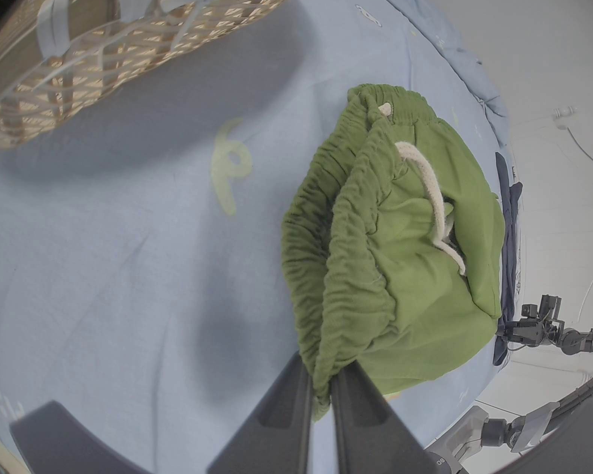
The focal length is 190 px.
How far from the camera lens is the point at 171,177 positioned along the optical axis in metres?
0.09

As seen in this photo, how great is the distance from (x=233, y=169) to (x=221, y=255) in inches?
1.77

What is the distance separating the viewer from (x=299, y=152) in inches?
4.57

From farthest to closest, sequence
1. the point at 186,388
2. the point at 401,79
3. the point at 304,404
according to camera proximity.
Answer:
the point at 401,79, the point at 186,388, the point at 304,404

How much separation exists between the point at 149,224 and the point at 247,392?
0.10 metres

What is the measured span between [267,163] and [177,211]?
54 mm

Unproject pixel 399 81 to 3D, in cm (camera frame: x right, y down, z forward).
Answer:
(11.7, -19.5, 18.0)

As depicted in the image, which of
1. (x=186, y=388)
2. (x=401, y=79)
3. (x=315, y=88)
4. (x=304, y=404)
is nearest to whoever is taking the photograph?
(x=304, y=404)

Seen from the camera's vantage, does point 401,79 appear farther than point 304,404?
Yes

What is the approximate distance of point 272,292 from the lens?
0.336ft

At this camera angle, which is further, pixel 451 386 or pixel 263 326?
pixel 451 386

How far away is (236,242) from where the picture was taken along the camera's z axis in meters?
0.10

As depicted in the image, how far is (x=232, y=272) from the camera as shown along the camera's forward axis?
0.311ft

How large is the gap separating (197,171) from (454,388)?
0.43 metres

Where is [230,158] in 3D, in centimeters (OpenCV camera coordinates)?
(-3.5, -4.2, 9.9)

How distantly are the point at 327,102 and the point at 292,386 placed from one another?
17.2 cm

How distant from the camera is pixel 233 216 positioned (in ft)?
0.32

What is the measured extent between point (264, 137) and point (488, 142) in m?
0.73

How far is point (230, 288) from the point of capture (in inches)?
3.68

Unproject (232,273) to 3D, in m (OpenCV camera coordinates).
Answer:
(-0.032, 0.018, 0.095)

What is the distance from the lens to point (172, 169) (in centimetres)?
8.6

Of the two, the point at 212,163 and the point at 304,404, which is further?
the point at 212,163

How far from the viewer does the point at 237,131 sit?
0.330ft
